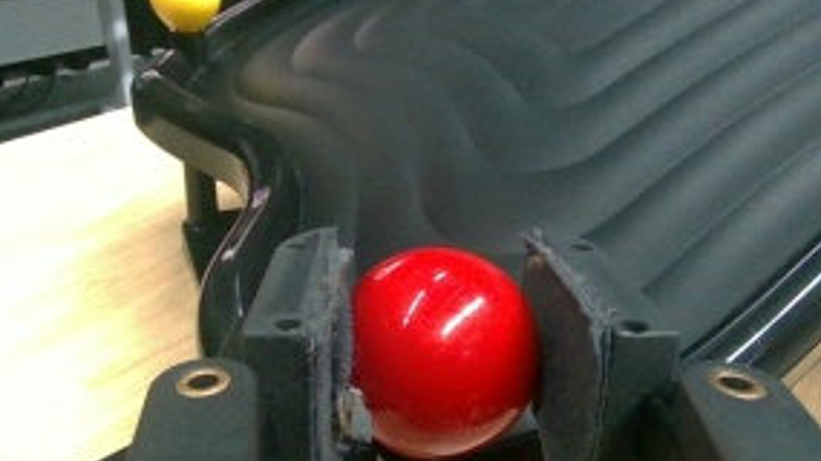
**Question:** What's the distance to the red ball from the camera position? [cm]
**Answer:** It's roughly 8.9 cm from the lens.

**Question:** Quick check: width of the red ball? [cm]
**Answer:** Around 2.7 cm, I'd say.

